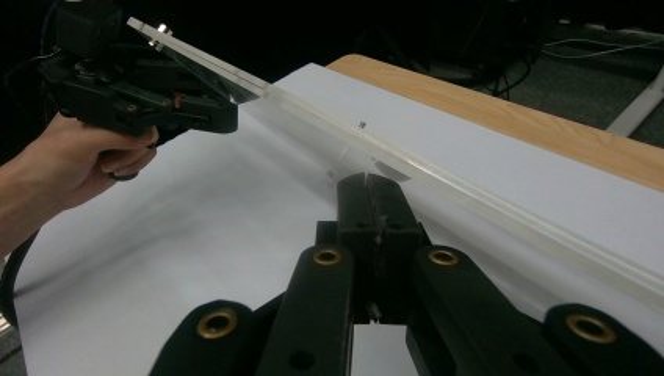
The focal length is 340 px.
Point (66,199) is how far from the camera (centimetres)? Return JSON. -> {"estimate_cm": 28.6}
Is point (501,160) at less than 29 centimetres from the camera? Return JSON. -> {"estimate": false}
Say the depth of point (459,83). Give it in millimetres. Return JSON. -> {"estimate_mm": 1561}
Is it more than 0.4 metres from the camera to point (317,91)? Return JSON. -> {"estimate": true}
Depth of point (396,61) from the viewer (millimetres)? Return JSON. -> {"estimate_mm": 1538}
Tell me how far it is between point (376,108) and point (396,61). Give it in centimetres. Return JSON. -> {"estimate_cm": 118.3}
